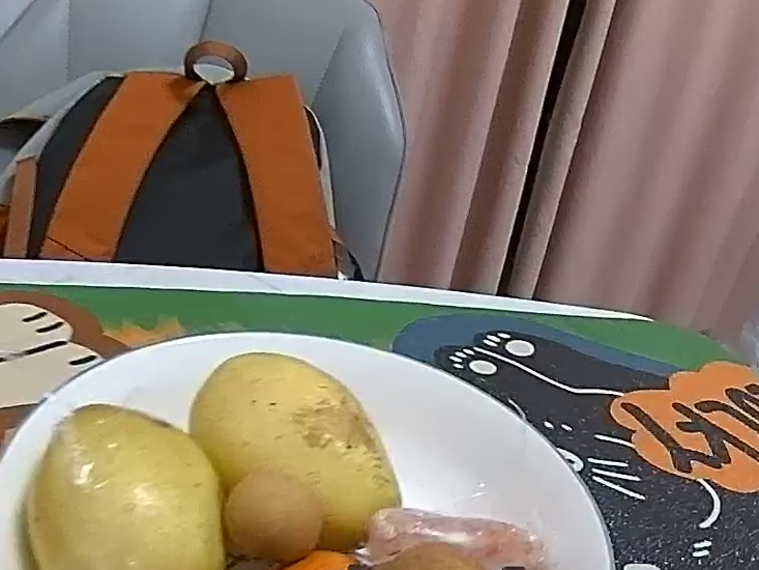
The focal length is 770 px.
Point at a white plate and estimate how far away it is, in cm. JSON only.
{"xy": [462, 456], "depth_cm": 30.6}
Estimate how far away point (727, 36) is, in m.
1.510
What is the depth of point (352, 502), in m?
0.237
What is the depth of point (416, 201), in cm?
159.4
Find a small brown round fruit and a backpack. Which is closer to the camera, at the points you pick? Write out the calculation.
Small brown round fruit: at (272, 513), depth ≈ 21.6 cm
Backpack: at (128, 167), depth ≈ 61.7 cm
Depths: 21.6 < 61.7
Closer to the camera: small brown round fruit
